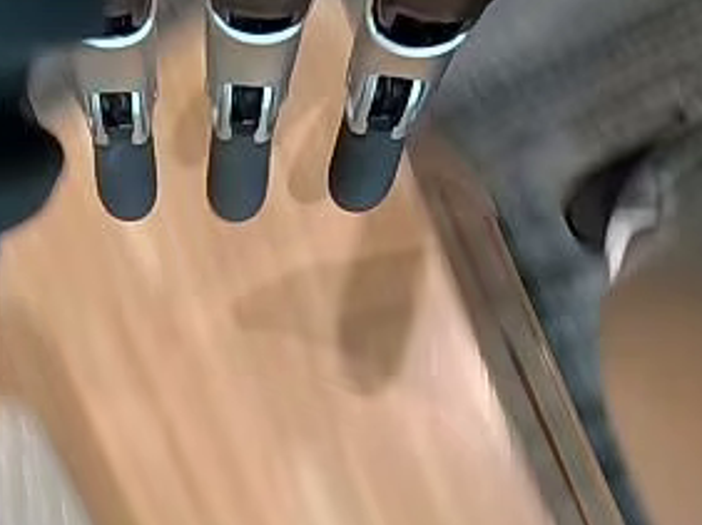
In the actual world, pixel 626,6 is how far from pixel 272,28 (inches)? Leave out the unit.
22.7
Distance between pixel 319,349 and pixel 372,498 please
In inches, please. Leave out the unit.
1.8
Which has the larger distance to the camera, pixel 143,108 or pixel 626,6?
pixel 626,6
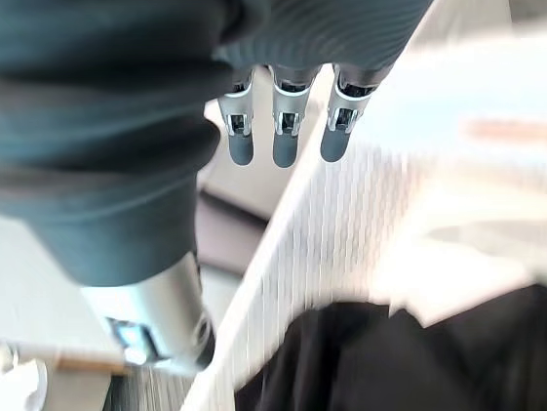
In the actual world, pixel 306,77 is how far from pixel 487,351 (inches)? Leave out the unit.
8.1
Distance between pixel 527,399 and pixel 97,263 please
In inches, please. Leave out the unit.
9.4
Which has the larger distance to the camera, pixel 501,397 or pixel 306,77?
pixel 501,397
